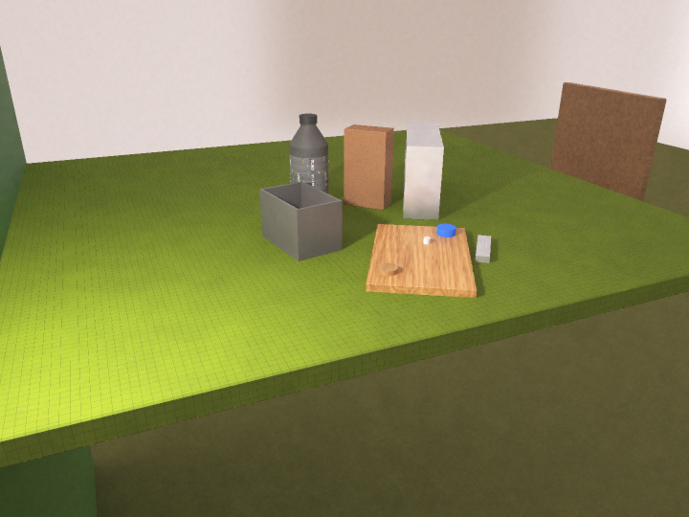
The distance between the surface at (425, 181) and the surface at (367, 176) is 10.9 cm.
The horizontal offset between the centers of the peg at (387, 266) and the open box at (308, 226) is 17.4 cm.
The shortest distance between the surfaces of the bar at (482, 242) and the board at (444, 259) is 0.8 cm.
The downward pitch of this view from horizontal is 24°.
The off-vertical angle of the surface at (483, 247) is 90°.
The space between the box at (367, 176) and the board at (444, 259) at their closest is 9.6 cm.
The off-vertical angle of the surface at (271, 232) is 0°.
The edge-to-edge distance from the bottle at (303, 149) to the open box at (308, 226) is 7.3 cm.
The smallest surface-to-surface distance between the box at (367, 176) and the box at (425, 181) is 2.2 cm.
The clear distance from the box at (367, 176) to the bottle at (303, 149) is 2.7 cm.
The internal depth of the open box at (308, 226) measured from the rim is 7.2 cm.
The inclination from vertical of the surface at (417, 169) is 0°.
